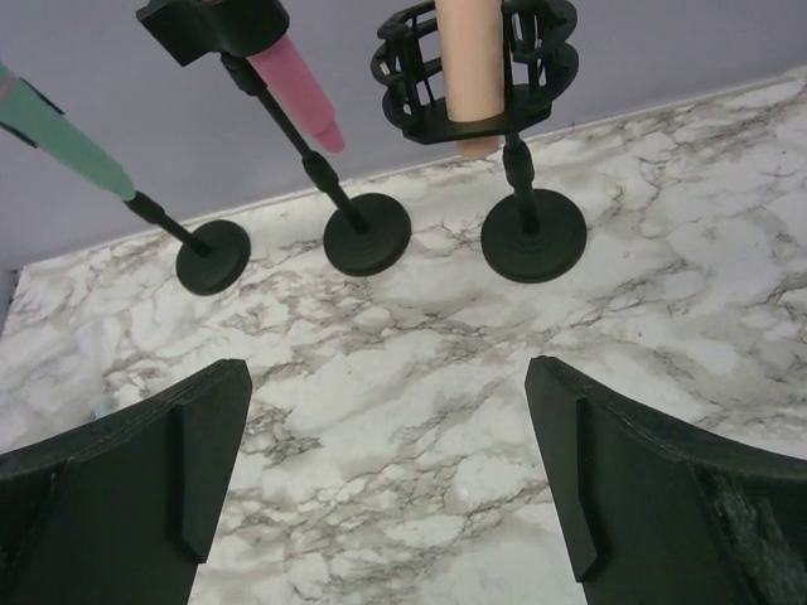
<question>Which side of the beige microphone seen at column 469, row 24, left or right in the camera view, faces away from the pink microphone seen at column 284, row 69?</question>
<answer>right</answer>
<question>A box must be placed so both the beige microphone seen at column 469, row 24 and the pink microphone seen at column 284, row 69 are to its right in the image. Which one should it sit just beside, the pink microphone seen at column 284, row 69 or the beige microphone seen at column 469, row 24?</question>
<answer>the pink microphone</answer>
<question>With depth measured from the camera, does `depth(the pink microphone seen at column 284, row 69) < depth(the beige microphone seen at column 469, row 24)` hold?</question>
<answer>no</answer>
